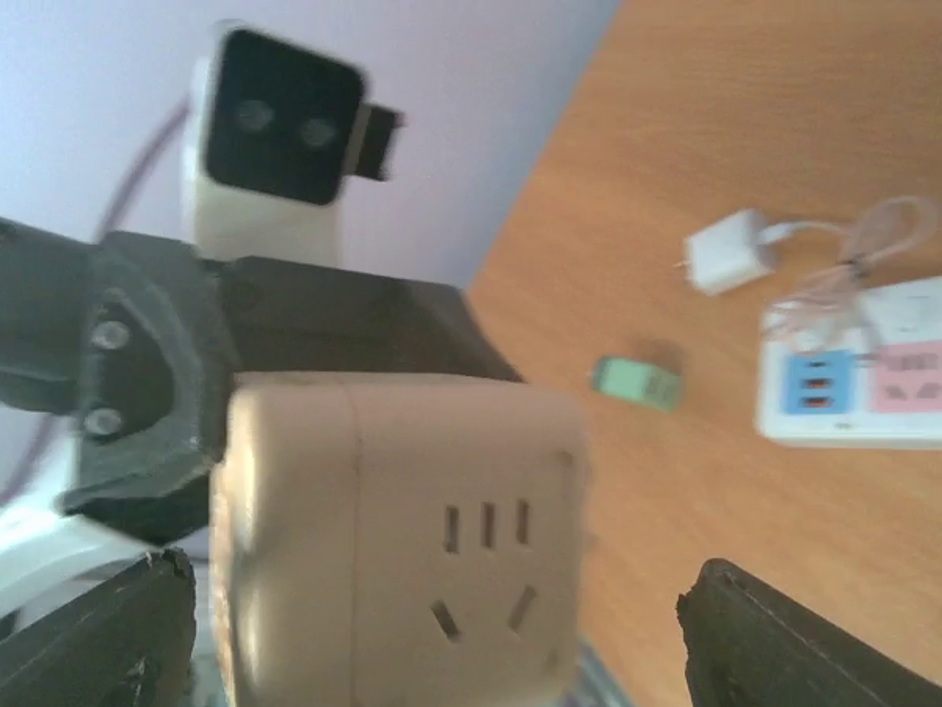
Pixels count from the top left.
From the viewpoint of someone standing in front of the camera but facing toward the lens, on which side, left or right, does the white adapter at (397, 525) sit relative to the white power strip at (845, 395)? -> right
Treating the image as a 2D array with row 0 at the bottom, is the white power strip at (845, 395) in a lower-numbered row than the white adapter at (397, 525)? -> no
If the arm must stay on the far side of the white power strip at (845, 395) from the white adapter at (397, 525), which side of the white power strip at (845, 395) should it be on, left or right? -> right
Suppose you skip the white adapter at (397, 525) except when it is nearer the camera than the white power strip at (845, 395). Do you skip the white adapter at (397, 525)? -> no
